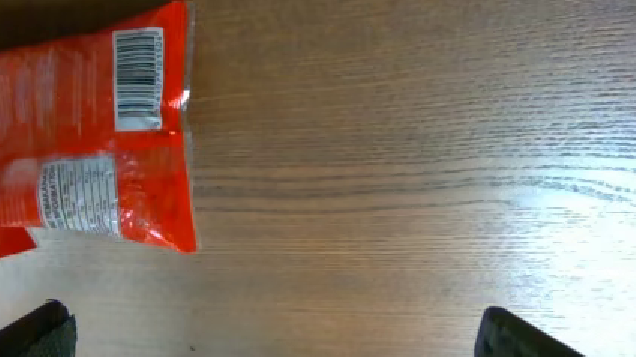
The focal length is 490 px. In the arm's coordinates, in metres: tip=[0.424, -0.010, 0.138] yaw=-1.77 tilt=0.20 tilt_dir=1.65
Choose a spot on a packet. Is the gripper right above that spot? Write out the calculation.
Packet: pixel (56, 138)
Going straight down, the gripper lands at: (336, 83)
Gap right in the picture: about -0.125 m
Gap up in the picture: about -0.025 m
Picture right, in the arm's axes = (cos(yaw), sin(yaw)) = (cos(-1.77), sin(-1.77)) = (-0.198, -0.980)
Picture up, in the arm's axes = (-sin(yaw), cos(yaw)) = (0.980, -0.198)
Move = gap right * picture right + gap up * picture up = -0.125 * (-0.198, -0.980) + (-0.025) * (0.980, -0.198) = (0.000, 0.127) m
Goal = tip + move = (0.424, -0.010) + (0.000, 0.127) = (0.424, 0.117) m
Length of the move = sqrt(0.000^2 + 0.127^2) = 0.127 m
Lined up (within 0.02 m)? 0.127 >= 0.02, so no
